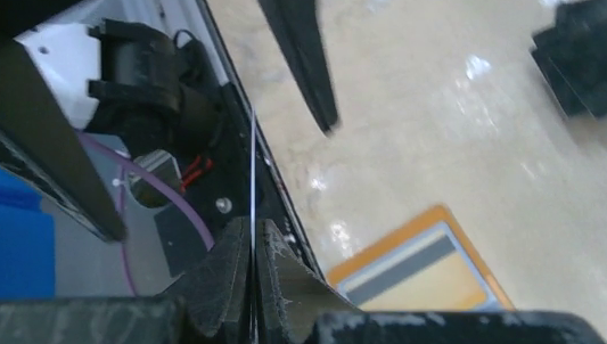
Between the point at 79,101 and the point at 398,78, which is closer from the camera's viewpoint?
the point at 79,101

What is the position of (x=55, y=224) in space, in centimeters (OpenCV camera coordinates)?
(-28.3, 6.1, 54.4)

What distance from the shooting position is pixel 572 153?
338 mm

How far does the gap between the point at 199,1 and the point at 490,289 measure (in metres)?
0.40

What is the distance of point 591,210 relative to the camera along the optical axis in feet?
1.07

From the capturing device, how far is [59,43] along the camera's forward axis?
0.32 m

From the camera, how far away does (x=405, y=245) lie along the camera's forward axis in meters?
0.37

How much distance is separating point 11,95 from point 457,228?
0.987 ft

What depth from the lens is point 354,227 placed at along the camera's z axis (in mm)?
394

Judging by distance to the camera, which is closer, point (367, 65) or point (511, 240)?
point (511, 240)

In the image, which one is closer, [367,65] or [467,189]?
[467,189]

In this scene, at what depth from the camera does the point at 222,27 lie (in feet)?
1.64

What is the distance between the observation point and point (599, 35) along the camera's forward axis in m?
0.31

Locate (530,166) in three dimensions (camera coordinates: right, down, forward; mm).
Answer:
(152, -4, 348)

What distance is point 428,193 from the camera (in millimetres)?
374

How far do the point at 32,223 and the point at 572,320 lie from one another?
0.57 meters

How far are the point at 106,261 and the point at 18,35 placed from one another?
385 mm

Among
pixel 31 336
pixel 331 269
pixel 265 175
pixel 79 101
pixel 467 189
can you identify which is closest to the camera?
pixel 31 336

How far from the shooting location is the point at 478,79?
374 mm

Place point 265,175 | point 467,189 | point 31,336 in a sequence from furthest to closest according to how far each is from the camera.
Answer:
1. point 265,175
2. point 467,189
3. point 31,336

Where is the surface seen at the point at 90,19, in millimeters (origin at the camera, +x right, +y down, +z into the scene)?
(-275, -196, 605)

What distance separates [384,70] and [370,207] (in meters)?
0.11

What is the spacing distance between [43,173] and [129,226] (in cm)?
37.9
